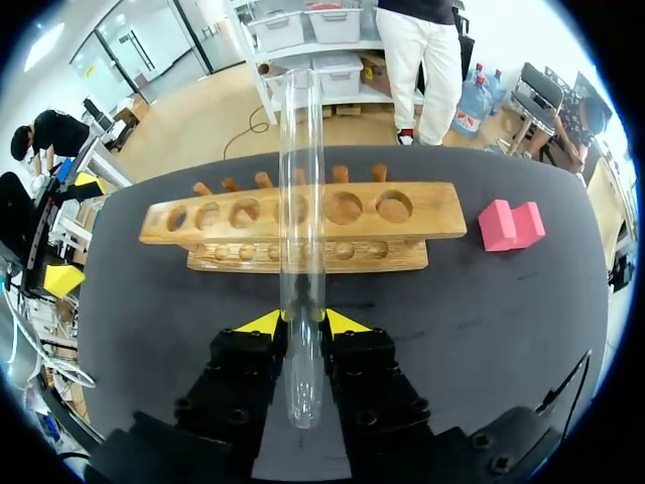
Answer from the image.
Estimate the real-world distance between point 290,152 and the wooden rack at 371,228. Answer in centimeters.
It's about 5.7 centimeters.
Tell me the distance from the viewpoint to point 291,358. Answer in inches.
Around 3.6 inches.
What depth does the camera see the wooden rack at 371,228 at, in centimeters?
11.1 centimeters from the camera.
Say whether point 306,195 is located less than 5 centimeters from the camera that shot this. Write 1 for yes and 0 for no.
0
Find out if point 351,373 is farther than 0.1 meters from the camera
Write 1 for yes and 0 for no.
0
